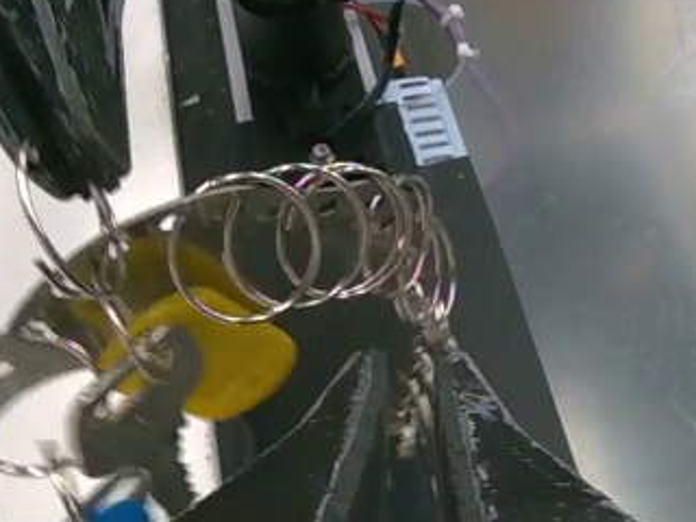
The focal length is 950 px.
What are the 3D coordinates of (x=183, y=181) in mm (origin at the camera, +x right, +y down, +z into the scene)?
(-93, -46, 553)

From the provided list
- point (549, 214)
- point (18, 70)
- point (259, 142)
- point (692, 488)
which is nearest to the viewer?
point (18, 70)

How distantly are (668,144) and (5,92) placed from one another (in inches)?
18.84

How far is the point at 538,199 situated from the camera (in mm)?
526

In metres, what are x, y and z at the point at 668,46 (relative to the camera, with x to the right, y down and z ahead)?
(0.204, -0.136, 0.585)

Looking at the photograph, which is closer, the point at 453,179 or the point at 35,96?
the point at 35,96

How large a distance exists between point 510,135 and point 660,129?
0.090 metres

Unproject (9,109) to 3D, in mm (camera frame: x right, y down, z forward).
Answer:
(-43, -20, 125)

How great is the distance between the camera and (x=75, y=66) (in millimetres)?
128

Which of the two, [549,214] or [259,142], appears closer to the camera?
[549,214]

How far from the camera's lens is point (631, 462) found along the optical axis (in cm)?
43.4

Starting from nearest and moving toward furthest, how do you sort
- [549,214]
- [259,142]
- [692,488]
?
[692,488] → [549,214] → [259,142]

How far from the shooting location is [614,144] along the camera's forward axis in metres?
0.544

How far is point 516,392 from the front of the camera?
0.459 meters

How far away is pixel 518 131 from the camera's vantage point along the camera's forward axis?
55.6cm

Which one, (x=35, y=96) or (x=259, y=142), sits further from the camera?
(x=259, y=142)

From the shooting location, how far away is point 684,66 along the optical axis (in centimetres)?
57.4

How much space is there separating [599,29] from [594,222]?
0.511ft

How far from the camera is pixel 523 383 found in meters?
0.461

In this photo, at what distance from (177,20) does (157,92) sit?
0.066 m

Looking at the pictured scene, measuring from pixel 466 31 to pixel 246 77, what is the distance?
14.4cm

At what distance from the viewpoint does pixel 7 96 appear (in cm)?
12.5

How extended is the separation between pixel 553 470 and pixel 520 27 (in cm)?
54.5
